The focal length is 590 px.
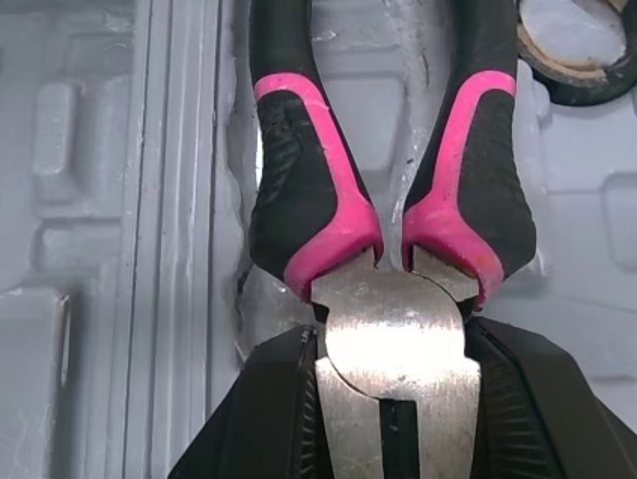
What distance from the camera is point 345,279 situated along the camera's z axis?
0.299 feet

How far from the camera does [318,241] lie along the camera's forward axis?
9.3 cm

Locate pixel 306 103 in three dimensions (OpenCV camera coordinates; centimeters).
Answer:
(-0.2, -2.5, 11.2)

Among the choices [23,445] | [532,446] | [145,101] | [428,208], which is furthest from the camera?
[145,101]

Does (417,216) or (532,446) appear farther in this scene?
(417,216)

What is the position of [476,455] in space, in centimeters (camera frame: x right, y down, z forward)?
(2.1, 2.9, 7.7)

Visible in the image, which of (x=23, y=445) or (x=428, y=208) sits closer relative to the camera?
(x=428, y=208)

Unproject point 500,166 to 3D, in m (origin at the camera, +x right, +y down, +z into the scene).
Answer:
(0.031, -0.012, 0.102)

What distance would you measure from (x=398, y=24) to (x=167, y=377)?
0.334ft

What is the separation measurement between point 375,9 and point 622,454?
4.94 inches

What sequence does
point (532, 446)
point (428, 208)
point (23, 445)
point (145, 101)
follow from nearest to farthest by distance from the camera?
point (532, 446) < point (428, 208) < point (23, 445) < point (145, 101)

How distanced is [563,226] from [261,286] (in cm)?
6.8

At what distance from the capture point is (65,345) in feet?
0.402

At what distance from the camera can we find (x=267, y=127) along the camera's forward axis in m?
0.113

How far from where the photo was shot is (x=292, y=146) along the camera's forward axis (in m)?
0.106

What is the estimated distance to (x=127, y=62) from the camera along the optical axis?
15.3 centimetres

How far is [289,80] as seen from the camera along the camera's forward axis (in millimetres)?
115

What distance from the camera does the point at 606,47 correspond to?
14.5 centimetres

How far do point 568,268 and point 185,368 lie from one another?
0.276 ft

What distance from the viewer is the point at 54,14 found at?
0.158m

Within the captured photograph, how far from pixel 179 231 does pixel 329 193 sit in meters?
0.045

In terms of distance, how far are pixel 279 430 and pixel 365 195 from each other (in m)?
0.047

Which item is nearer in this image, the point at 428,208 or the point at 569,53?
the point at 428,208
